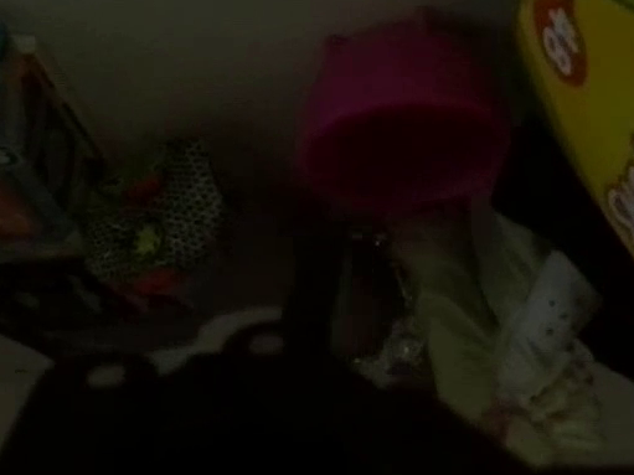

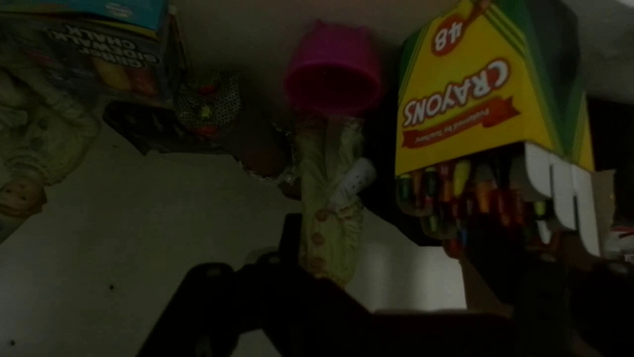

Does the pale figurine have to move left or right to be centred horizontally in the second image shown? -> Right
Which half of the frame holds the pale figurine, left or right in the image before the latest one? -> Right
